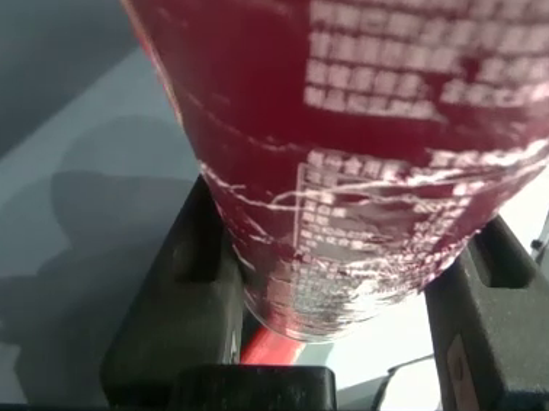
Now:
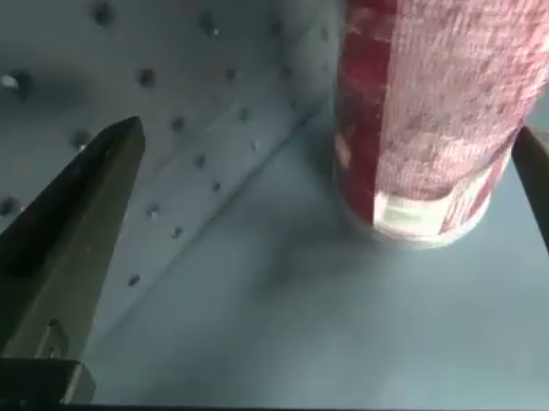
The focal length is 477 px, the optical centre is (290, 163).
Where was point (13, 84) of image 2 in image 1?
out of view
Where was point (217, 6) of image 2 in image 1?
out of view
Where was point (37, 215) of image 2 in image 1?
on the gripper
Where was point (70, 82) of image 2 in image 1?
out of view
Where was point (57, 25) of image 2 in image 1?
out of view
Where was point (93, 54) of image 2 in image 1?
out of view
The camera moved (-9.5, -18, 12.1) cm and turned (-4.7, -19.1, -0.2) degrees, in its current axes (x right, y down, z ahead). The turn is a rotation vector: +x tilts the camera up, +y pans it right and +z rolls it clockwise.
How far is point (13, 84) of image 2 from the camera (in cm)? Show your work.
Match in image 1: out of view, so can't triangulate
Estimated depth ~ 10.8 cm
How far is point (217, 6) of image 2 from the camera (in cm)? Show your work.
Match in image 1: out of view, so can't triangulate
Estimated depth ~ 14.6 cm
